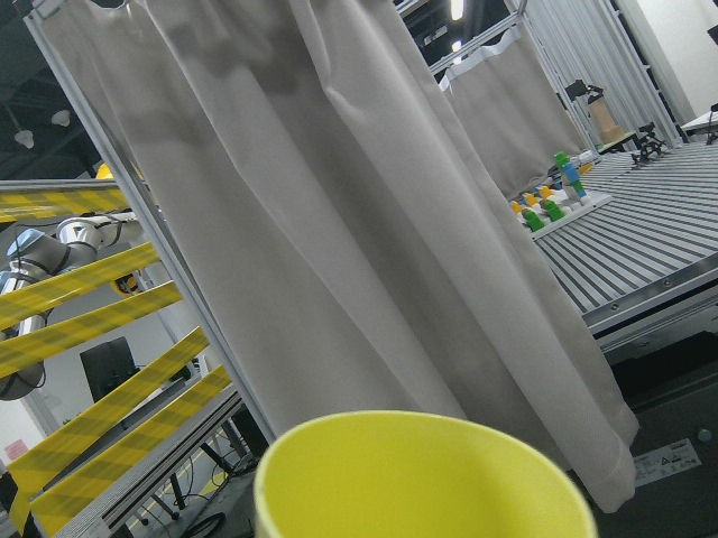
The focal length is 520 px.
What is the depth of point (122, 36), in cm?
88.8
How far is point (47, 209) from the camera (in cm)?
162.1
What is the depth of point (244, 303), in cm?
89.9
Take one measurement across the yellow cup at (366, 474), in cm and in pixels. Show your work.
Physical size ≈ 8.3 cm
Endpoints: (257, 474), (563, 474)
Size in pixels = 563 − 257 = 306 px
